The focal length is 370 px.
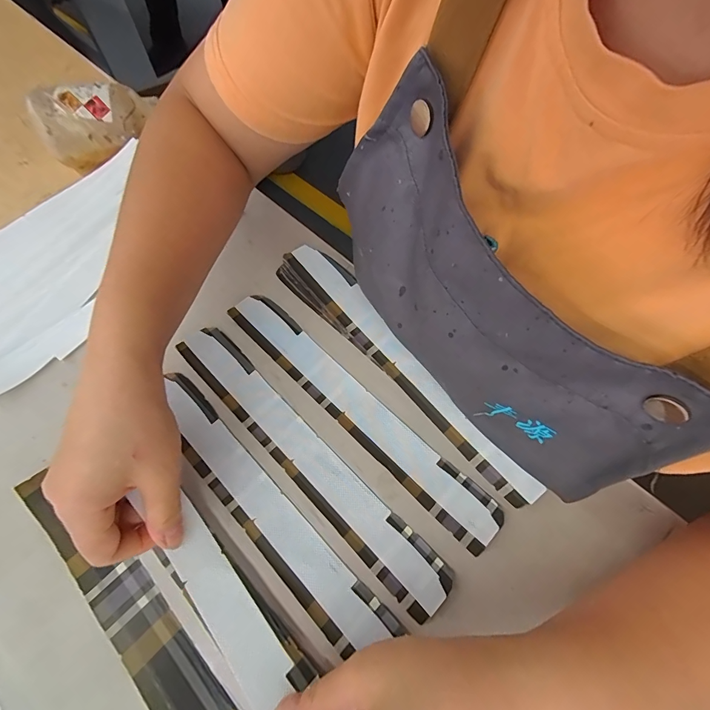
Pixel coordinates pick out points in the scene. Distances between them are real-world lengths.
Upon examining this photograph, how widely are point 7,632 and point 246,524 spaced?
0.491 feet

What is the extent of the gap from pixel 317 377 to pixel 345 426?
4.7 cm

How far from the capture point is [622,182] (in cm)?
14.0

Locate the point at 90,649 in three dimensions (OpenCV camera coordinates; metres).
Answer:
(-0.159, 0.177, 0.223)

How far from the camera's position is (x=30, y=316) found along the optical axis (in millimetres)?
310

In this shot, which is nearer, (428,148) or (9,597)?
(428,148)

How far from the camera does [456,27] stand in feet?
0.511

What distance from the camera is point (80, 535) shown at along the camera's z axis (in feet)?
0.633

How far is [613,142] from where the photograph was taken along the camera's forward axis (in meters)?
0.136

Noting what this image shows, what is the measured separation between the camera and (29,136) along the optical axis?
412 millimetres

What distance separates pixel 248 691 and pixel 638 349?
0.255m

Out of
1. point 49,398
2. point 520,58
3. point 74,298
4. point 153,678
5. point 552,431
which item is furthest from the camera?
point 74,298

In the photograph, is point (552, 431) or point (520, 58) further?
point (552, 431)

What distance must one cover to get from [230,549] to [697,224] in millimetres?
295

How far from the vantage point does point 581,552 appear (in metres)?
0.252

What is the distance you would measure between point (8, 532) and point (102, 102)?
0.375 meters

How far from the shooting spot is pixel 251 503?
26.0cm

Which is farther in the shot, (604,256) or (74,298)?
(74,298)

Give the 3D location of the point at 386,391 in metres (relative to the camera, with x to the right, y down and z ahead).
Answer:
(0.025, 0.030, 0.299)

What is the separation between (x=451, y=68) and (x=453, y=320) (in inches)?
4.33

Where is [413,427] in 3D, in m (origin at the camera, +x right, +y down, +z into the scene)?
(0.045, 0.056, 0.285)

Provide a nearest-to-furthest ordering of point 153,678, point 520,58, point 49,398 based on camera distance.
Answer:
point 520,58 → point 153,678 → point 49,398

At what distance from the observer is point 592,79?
0.131 m
